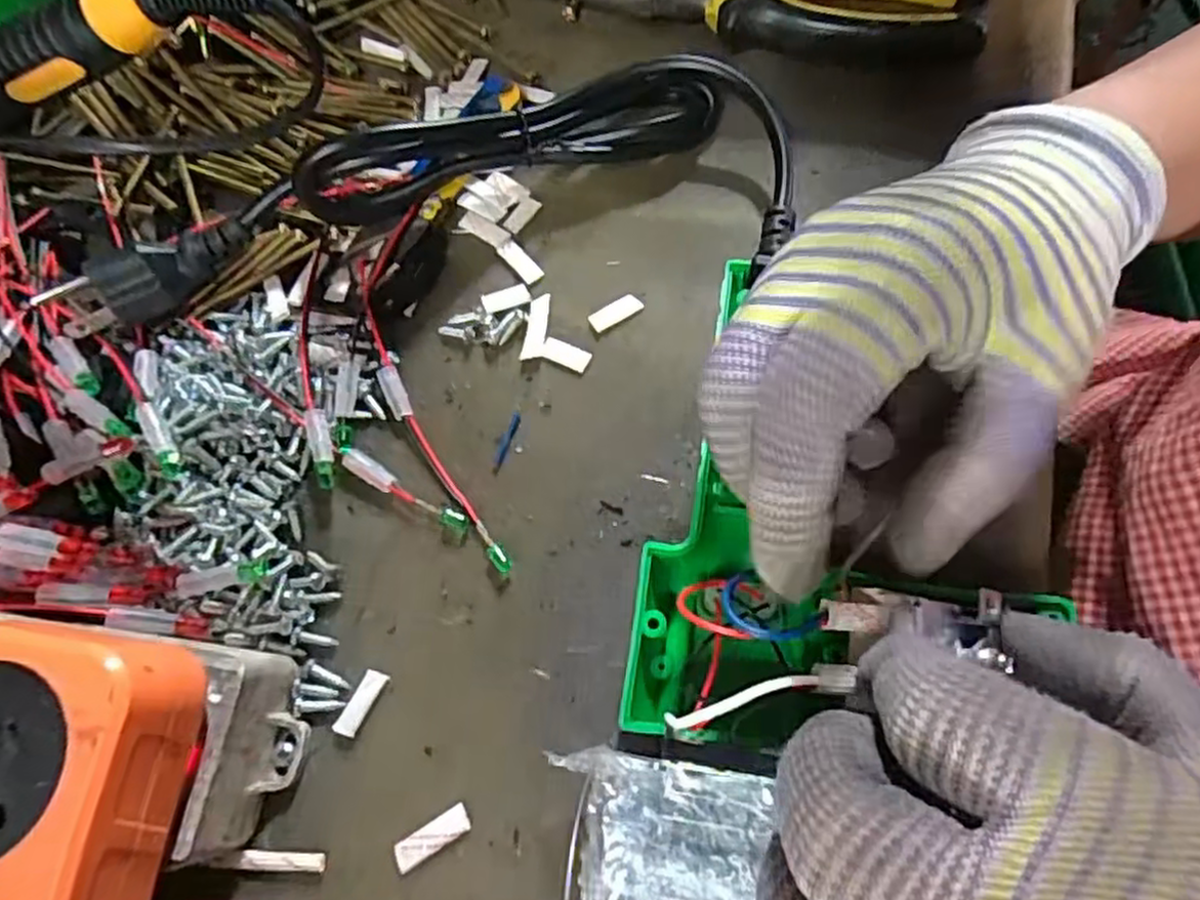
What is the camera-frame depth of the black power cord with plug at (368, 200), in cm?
26.5
